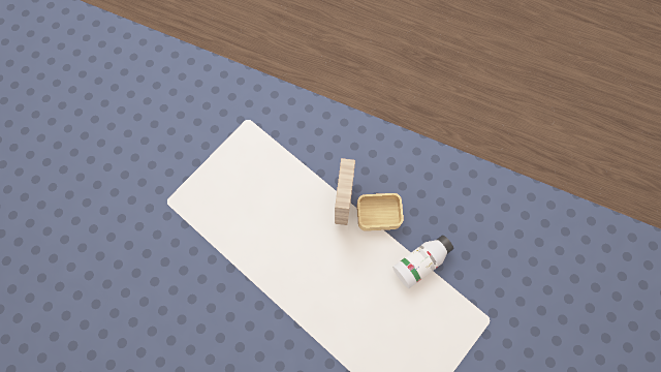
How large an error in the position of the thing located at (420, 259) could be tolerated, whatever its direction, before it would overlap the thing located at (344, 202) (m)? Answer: 0.105
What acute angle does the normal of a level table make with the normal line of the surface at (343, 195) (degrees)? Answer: 0
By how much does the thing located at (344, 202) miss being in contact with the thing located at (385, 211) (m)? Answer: 0.012
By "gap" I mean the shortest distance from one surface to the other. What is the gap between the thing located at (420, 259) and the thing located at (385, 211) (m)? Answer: 0.048
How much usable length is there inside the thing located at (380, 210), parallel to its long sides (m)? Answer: 0.069
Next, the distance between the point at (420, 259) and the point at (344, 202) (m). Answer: 0.168
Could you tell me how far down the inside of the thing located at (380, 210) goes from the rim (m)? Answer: 0.027
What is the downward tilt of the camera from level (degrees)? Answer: 74
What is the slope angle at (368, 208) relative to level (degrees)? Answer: 0
